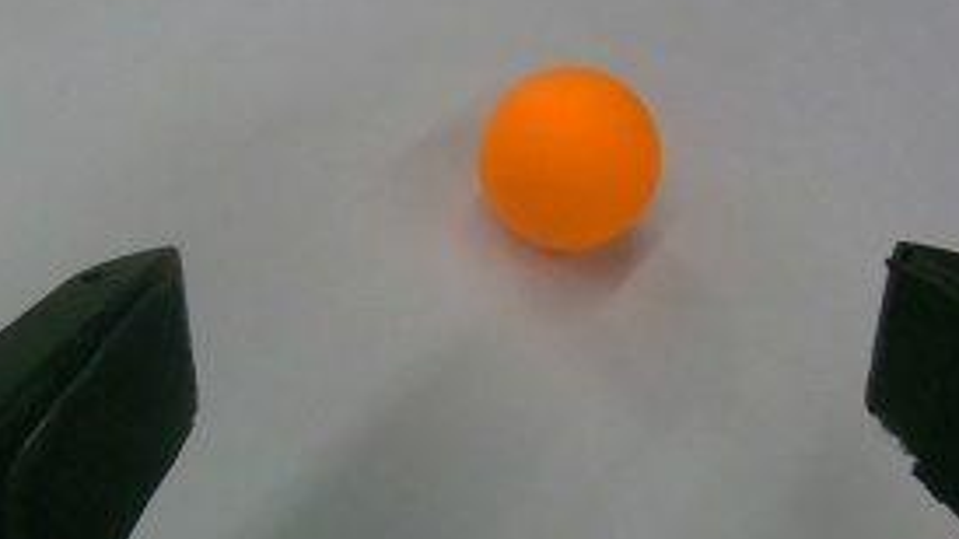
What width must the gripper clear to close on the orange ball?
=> around 1.5 inches
